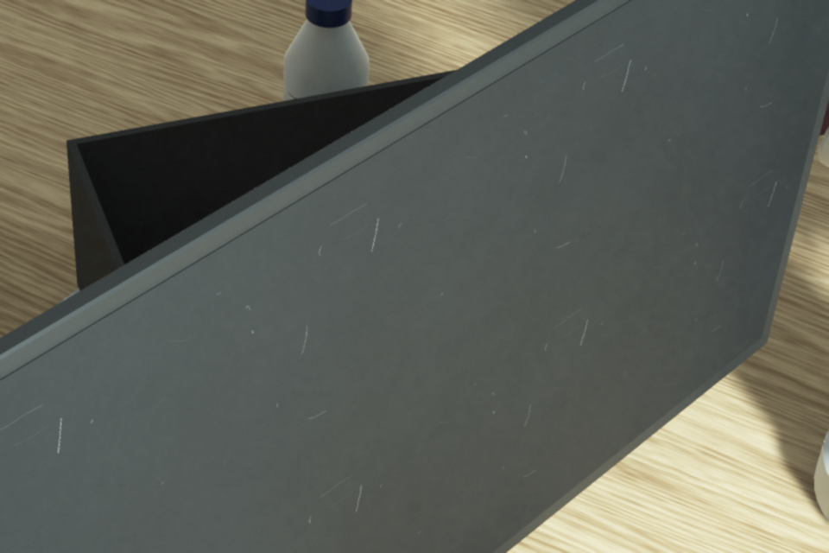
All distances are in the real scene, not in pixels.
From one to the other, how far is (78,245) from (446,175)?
53.3 cm

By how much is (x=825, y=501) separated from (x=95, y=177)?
0.487 meters

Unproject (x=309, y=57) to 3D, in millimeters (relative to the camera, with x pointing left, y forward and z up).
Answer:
(68, 1272, 141)

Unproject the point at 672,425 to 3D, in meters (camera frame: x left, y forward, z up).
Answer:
(-0.160, 1.226, -0.093)

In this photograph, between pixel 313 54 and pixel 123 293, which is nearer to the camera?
pixel 123 293

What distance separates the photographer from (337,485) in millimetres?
830

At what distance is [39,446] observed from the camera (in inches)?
25.95

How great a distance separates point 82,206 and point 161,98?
0.255 metres

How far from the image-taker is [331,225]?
723 millimetres

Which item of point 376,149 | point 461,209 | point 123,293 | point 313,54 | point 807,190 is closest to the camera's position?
point 123,293

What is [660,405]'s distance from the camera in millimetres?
1057

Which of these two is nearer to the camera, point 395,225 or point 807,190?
point 395,225

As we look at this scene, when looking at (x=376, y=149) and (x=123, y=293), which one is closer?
(x=123, y=293)

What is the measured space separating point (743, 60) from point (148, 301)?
0.364 meters

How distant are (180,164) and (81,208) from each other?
7.5cm

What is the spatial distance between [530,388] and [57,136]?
0.585 meters

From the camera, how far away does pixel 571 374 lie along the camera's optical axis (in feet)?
3.116

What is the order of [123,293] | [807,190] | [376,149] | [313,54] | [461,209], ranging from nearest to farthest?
[123,293] < [376,149] < [461,209] < [313,54] < [807,190]

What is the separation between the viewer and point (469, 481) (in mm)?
927

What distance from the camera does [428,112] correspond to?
73.4cm

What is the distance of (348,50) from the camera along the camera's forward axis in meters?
1.274

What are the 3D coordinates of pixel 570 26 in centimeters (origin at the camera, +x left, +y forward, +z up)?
(-6.2, 77.8, 9.9)

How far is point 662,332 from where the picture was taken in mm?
1007
